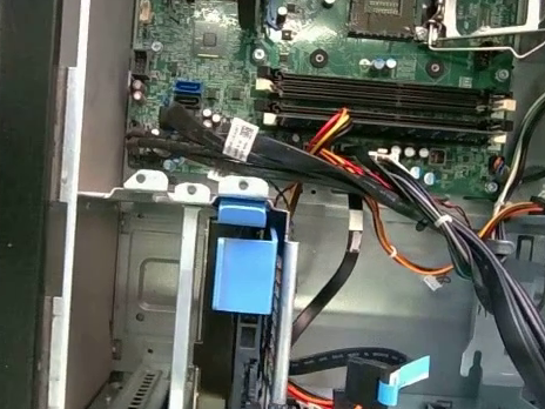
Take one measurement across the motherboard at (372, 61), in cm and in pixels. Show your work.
Actual size ≈ 24.2 cm
Opposite edges: (134, 39), (510, 75)
Size in the image = √((510 − 134)² + (75 − 39)²) = 378 px
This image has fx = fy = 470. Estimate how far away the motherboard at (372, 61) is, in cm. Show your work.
Distance from the camera = focal length × actual size / size in the image = 470 × 24.2 / 378 = 30.1 cm
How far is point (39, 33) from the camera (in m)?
0.146
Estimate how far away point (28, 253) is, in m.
0.149
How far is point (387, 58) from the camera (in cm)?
29.8
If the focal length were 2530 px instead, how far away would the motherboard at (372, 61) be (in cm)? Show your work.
Distance from the camera = focal length × actual size / size in the image = 2530 × 24.2 / 378 = 162.0 cm
